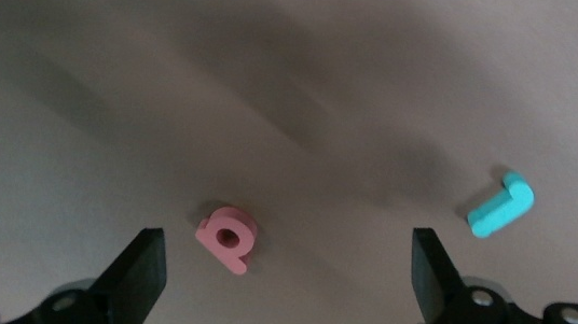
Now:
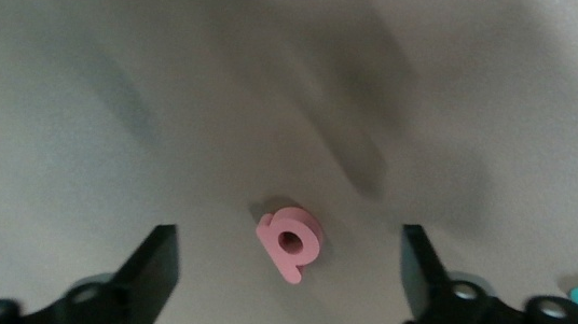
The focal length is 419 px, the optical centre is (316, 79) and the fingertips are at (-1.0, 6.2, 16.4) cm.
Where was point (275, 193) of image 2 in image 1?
[208, 198]
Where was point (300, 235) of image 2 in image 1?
[235, 230]
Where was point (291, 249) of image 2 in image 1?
[230, 243]
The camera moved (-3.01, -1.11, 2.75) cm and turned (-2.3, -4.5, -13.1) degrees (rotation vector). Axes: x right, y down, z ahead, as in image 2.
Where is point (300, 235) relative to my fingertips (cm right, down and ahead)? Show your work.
Same point in image 1: (235, 230)
Lens distortion: small
Without the rotation = (235, 230) rotated by (2.3, 4.5, 13.1) degrees = (240, 191)
Disparity in x = 240 - 300 = -60 px
Pixels from centre = 240 - 316 = -76 px
Depth = (focal length * move right - pixels from centre * move ahead) / disparity = (419 * (-3.01) - (-76) * 2.75) / (-60) = (-1261.19 - (-209)) / (-60) = -1052.19 / (-60) = 17.5 cm
Right of the camera = (x - centre x) * depth / focal length = (300 - 316) * 17.5 / 419 = -0.7 cm
Down from the camera = (y - centre y) * depth / focal length = (235 - 79) * 17.5 / 419 = 6.5 cm
From the fingertips = (right, down, depth) - fingertips = (-0.7, 6.5, 17.5) - (-1.0, 6.2, 16.4) = (0.3, 0.3, 1.1) cm
Between the fingers? maybe
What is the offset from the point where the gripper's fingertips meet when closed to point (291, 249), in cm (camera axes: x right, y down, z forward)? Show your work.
Same point in image 1: (230, 243)
Lens distortion: small
Without the rotation = (230, 243) rotated by (2.3, 4.5, 13.1) degrees = (233, 202)
Disparity in x = 233 - 291 = -58 px
Pixels from centre = 233 - 316 = -83 px
Depth = (focal length * move right - pixels from centre * move ahead) / disparity = (419 * (-3.01) - (-83) * 2.75) / (-58) = (-1261.19 - (-228.25)) / (-58) = -1032.94 / (-58) = 17.8 cm
Right of the camera = (x - centre x) * depth / focal length = (291 - 316) * 17.8 / 419 = -1.1 cm
Down from the camera = (y - centre y) * depth / focal length = (249 - 79) * 17.8 / 419 = 7.2 cm
From the fingertips = (right, down, depth) - fingertips = (-1.1, 7.2, 17.8) - (-1.0, 6.2, 16.4) = (-0.1, 1.0, 1.4) cm
Between the fingers? maybe
